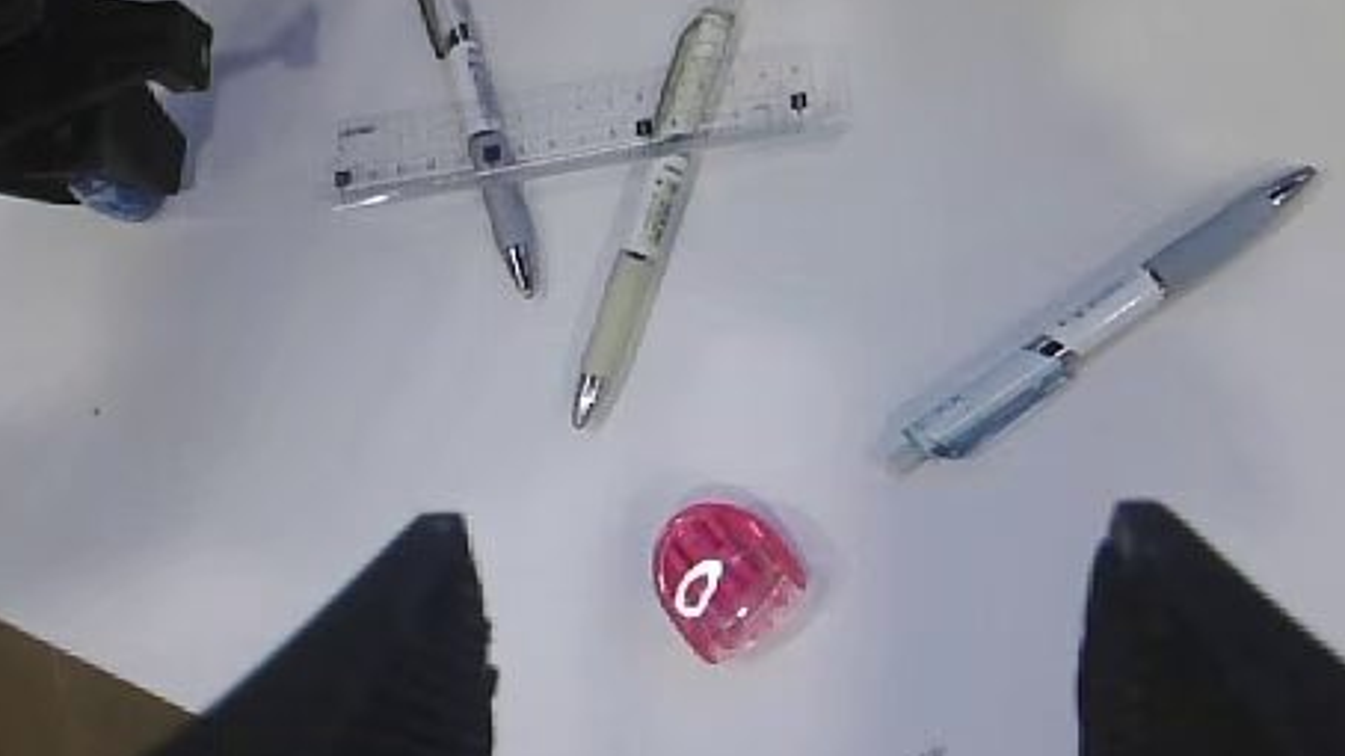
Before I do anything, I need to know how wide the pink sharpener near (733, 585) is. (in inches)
Around 1.6 in, I'd say.
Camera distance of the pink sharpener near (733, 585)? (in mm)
It's about 404 mm away.
